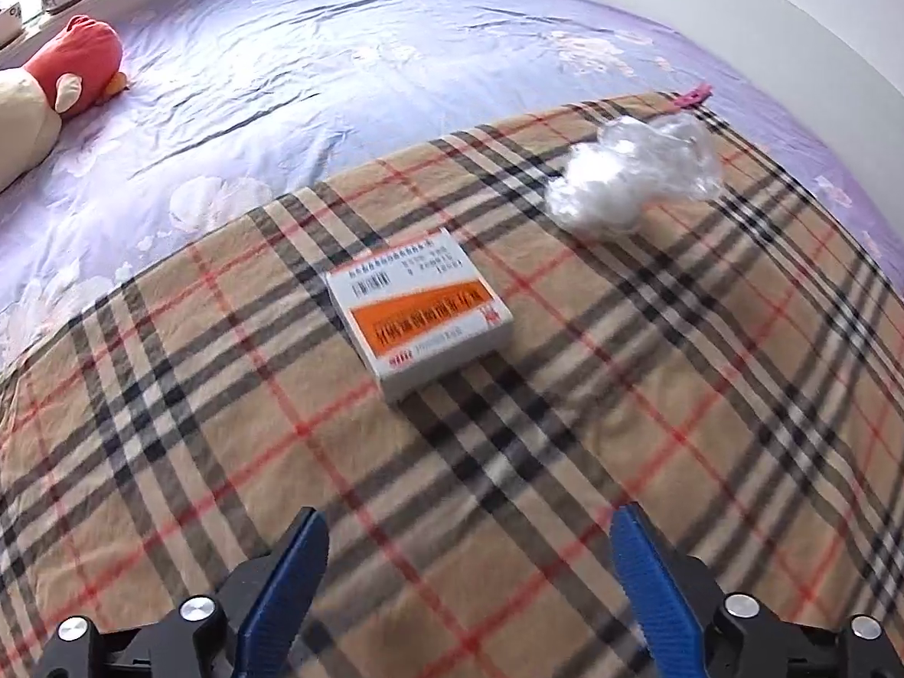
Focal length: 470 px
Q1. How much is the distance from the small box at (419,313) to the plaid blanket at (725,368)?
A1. 5.0 inches

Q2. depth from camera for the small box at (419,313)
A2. Depth: 6.1 inches.

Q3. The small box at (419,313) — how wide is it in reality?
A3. I'd estimate 2.0 inches.

